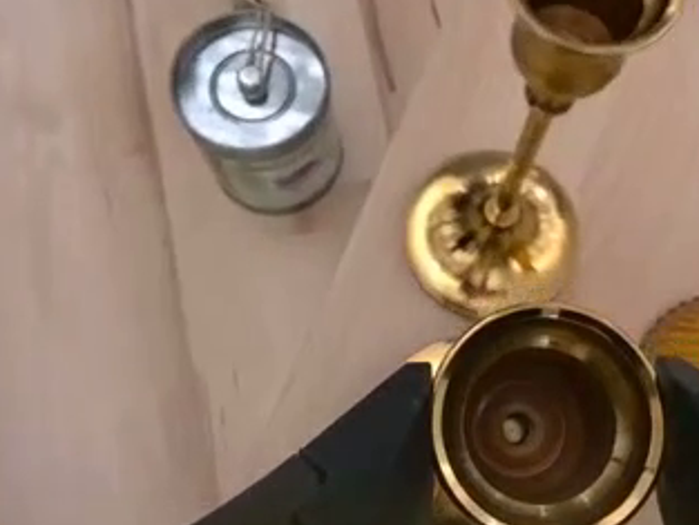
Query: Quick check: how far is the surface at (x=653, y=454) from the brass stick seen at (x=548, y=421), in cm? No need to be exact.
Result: 2
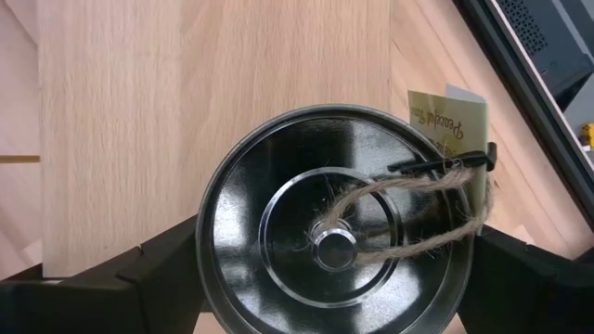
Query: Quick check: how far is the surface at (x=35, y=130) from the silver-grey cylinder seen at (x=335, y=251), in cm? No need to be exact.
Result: 36
